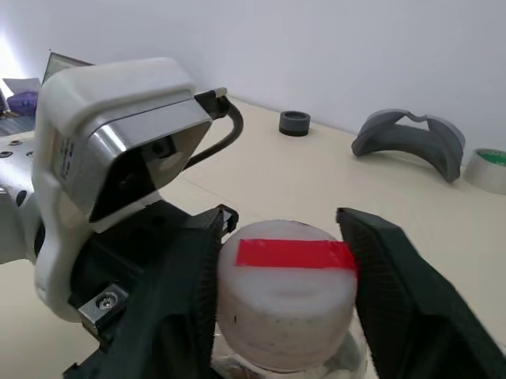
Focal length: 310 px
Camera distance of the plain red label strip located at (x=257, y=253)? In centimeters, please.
8.2 centimeters.
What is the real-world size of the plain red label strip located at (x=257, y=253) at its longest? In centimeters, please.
3.1 centimeters.
